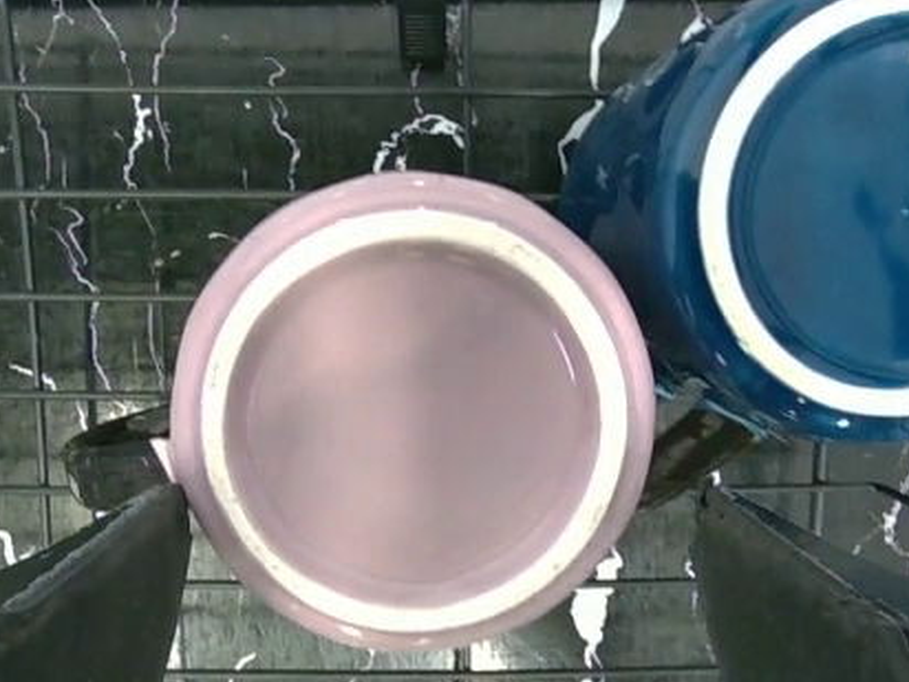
If the photo were rotated a quarter turn counterclockwise, would the dark navy blue cup at (850,204) end up nearer the top or bottom?
A) top B) bottom
Answer: A) top
Starting above the dark navy blue cup at (850,204), does the gripper need to move right in the image to reach the mauve cup at (404,429)?
A) no B) yes
Answer: A) no
